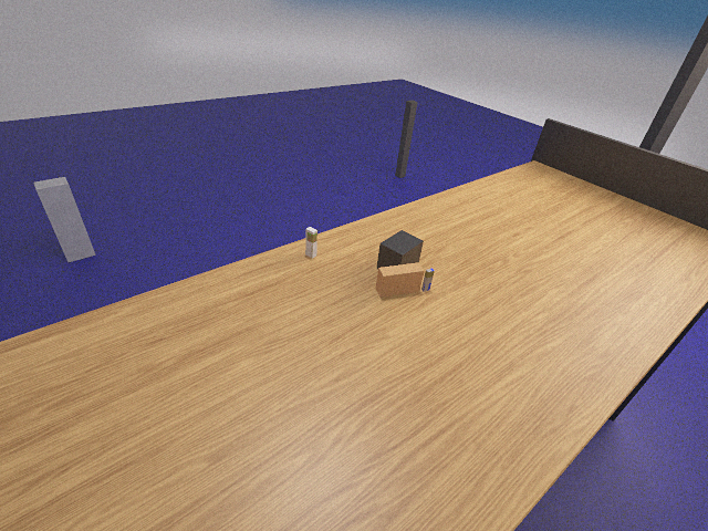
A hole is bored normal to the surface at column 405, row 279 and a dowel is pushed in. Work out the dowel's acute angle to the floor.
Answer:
1°
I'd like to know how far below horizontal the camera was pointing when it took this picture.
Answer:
37°
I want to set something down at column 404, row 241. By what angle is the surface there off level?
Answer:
0°
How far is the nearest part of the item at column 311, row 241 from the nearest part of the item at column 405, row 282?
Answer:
17.4 cm
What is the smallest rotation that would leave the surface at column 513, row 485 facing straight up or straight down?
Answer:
0°
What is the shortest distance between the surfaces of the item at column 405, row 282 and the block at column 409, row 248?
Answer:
1.7 cm
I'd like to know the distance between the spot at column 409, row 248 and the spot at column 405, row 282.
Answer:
8.5 cm
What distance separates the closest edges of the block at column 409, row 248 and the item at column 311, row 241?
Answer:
14.6 cm
